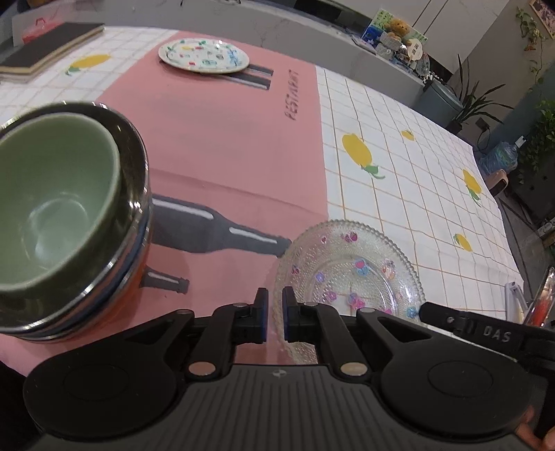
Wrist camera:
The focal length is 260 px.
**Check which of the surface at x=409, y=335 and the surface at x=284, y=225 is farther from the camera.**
the surface at x=284, y=225

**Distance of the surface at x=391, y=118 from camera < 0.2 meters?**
nope

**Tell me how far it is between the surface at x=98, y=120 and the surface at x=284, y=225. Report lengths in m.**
roughly 0.164 meters

